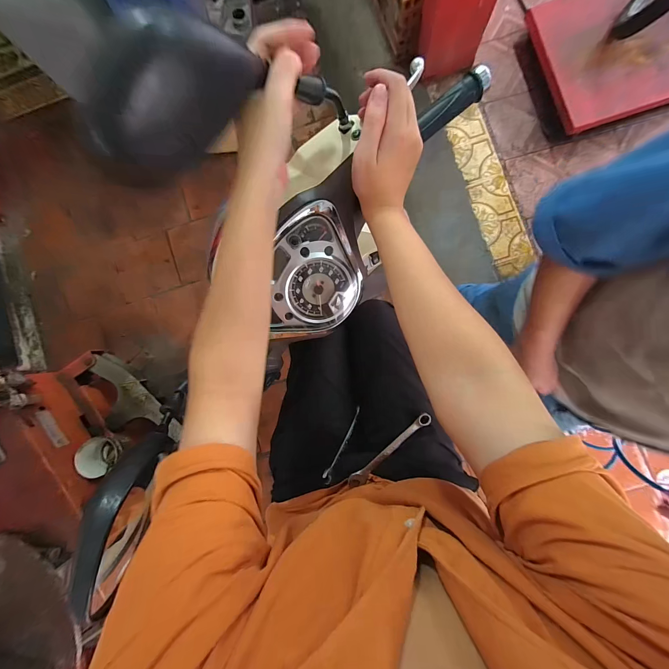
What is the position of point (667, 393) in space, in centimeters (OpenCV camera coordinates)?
(35.5, 6.3, 31.2)

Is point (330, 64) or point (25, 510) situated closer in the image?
point (25, 510)

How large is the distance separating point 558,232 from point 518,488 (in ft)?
0.961

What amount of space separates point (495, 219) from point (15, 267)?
7.922 feet

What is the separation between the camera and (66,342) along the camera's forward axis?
1.546 metres

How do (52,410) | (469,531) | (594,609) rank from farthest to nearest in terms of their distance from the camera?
(52,410) → (469,531) → (594,609)

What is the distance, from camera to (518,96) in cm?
149.9

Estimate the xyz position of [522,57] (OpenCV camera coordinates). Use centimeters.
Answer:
(95.5, -140.6, 148.3)

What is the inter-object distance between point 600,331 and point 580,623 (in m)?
0.356

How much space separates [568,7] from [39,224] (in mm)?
2704

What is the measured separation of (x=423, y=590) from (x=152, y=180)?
1.907 m

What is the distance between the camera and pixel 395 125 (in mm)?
290

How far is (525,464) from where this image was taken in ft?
0.667

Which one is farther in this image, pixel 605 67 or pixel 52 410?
pixel 605 67

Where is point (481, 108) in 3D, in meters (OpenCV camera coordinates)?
(0.726, -1.116, 1.448)

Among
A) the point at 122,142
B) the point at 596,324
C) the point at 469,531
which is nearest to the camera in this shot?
the point at 469,531

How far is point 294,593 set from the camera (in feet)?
0.641

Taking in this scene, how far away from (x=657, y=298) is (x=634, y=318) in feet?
0.098

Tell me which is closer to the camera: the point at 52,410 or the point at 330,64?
the point at 52,410

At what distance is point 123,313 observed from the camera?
167.8 cm

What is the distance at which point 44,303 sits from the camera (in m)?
1.480

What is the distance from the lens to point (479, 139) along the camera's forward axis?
141.7cm

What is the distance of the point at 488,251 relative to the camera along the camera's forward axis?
1.385 m
